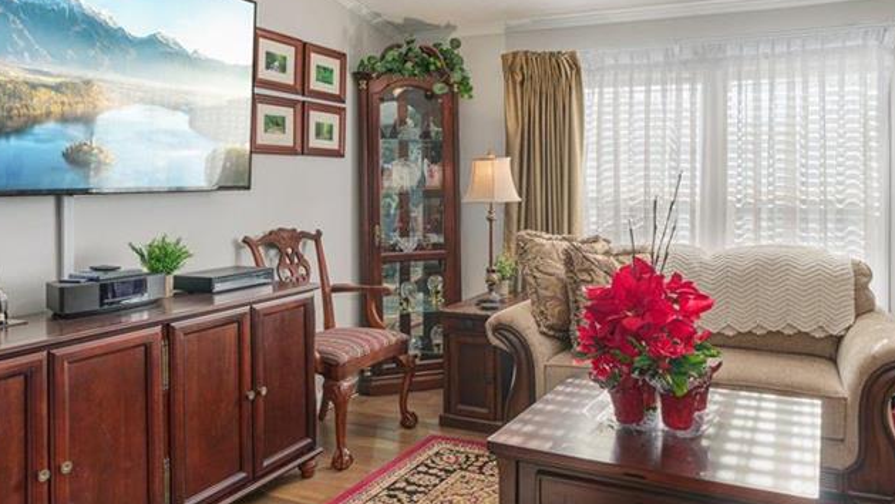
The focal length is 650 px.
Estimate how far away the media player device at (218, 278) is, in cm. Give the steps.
Edge pixels: (173, 287), (274, 274)
True span ≈ 42.3 cm
Span in the image = √((274 − 173)² + (287 − 274)²) = 102 px
Distance = focal length × true span / span in the image = 650 × 42.3 / 102 = 269.6 cm
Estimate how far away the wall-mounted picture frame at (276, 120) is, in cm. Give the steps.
Edge pixels: (275, 96), (275, 154)
True span ≈ 28.4 cm
Span in the image = 154 − 96 = 58 px
Distance = focal length × true span / span in the image = 650 × 28.4 / 58 = 318.3 cm
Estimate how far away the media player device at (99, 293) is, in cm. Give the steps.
Edge pixels: (46, 299), (166, 283)
True span ≈ 41.8 cm
Span in the image = √((166 − 46)² + (299 − 283)²) = 121 px
Distance = focal length × true span / span in the image = 650 × 41.8 / 121 = 224.5 cm
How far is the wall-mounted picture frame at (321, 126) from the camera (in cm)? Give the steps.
Edge pixels: (324, 102), (324, 156)
True span ≈ 28.1 cm
Span in the image = 156 − 102 = 54 px
Distance = focal length × true span / span in the image = 650 × 28.1 / 54 = 338.2 cm
